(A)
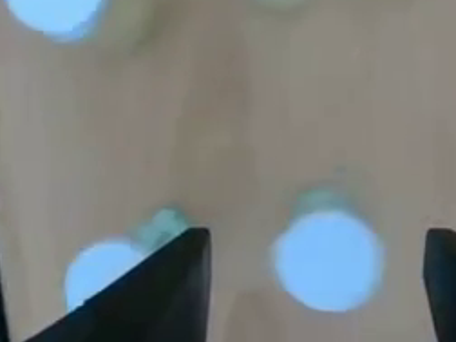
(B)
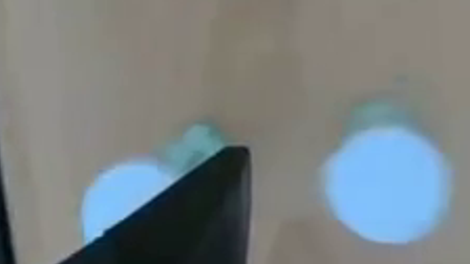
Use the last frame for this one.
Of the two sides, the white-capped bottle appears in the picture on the right.
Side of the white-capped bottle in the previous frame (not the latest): right.
